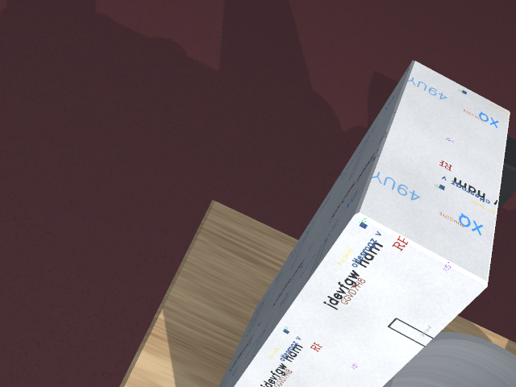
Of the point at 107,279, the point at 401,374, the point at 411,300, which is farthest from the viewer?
the point at 107,279

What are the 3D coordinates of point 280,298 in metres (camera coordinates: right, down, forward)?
(0.008, 0.039, 0.245)

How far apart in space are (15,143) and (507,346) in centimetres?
140.8

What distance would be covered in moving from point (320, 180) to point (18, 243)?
0.836 metres

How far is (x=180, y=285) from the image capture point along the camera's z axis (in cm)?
34.5

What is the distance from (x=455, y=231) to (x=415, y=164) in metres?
0.024

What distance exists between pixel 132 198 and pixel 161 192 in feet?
0.259

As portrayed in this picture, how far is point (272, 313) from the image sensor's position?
0.249 metres

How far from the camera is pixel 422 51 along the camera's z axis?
8.419 ft

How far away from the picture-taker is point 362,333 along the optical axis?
0.201 meters

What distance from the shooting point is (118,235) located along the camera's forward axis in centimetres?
151.3

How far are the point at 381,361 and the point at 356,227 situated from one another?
5.4cm

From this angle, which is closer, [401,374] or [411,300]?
[411,300]

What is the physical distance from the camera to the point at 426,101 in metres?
0.220

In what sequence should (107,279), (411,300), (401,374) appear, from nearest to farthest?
(411,300) → (401,374) → (107,279)

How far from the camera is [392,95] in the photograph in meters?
0.241

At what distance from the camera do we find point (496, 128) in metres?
0.224

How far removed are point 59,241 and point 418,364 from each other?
1.284 m

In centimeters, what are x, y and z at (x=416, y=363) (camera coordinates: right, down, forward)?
(6.3, 6.7, 26.4)

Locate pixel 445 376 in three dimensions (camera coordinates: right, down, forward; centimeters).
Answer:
(7.7, 7.6, 27.6)

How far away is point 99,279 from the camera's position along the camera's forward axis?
1422 mm

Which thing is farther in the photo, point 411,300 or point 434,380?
point 434,380
